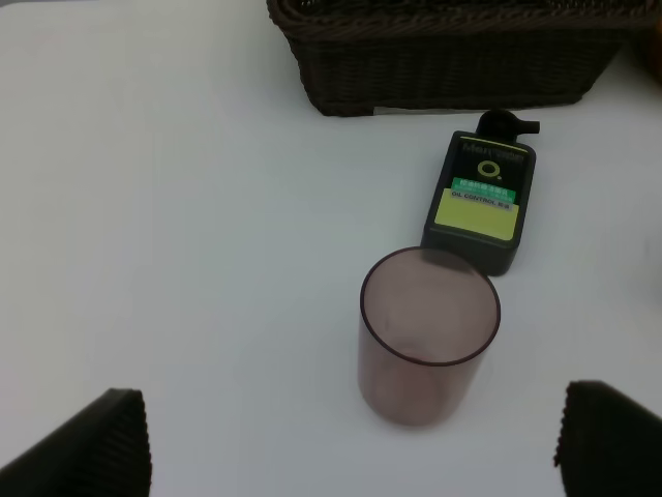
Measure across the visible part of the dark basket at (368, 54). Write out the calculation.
Actual size ≈ 24.5 cm
Opposite edges: (297, 57), (611, 57)
Size in pixels = 611 - 297 = 314 px
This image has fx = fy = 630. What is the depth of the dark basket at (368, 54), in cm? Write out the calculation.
Depth = focal length × actual size / size in pixels = 630 × 24.5 / 314 = 49.2 cm
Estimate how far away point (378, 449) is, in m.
0.370
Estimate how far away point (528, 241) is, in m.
0.462
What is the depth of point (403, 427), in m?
0.378
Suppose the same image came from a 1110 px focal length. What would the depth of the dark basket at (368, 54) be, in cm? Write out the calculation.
Depth = focal length × actual size / size in pixels = 1110 × 24.5 / 314 = 86.6 cm
